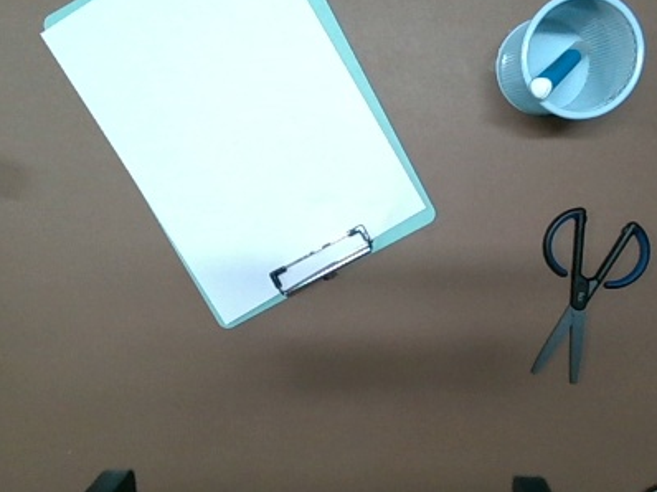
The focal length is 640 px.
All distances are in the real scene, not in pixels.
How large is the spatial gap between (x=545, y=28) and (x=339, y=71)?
6.95 inches

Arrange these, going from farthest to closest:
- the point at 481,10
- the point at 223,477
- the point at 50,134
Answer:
the point at 223,477, the point at 50,134, the point at 481,10

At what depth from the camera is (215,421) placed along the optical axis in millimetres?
611

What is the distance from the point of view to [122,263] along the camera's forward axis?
59.2 cm

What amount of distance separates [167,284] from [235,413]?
0.137 m

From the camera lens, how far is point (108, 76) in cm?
56.5

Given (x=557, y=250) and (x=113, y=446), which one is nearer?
(x=557, y=250)

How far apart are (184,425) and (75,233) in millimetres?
204

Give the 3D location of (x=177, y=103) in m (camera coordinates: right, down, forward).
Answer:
(-0.130, -0.124, 0.565)

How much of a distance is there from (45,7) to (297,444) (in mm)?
449

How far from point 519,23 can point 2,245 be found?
1.634 feet

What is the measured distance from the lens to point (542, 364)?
22.96 inches

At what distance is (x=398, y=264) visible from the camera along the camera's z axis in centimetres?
57.8

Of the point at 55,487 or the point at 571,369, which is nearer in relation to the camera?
the point at 571,369

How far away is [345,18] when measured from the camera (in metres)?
0.547

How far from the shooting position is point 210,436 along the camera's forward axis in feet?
2.012

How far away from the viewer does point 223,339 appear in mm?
597

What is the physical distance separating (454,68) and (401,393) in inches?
11.78

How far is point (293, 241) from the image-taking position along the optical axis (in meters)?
0.578

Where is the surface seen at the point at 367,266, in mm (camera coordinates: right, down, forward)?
(36, 19, 580)

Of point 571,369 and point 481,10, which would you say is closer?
point 481,10

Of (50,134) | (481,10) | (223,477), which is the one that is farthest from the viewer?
(223,477)

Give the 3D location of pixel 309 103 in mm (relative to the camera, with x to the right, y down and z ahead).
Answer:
(-16, -123, 558)
